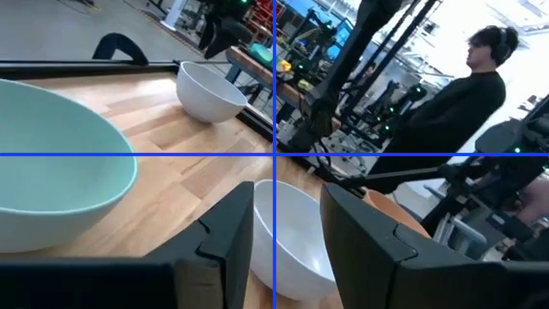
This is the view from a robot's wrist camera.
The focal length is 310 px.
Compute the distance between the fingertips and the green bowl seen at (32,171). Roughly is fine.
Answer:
about 28 cm
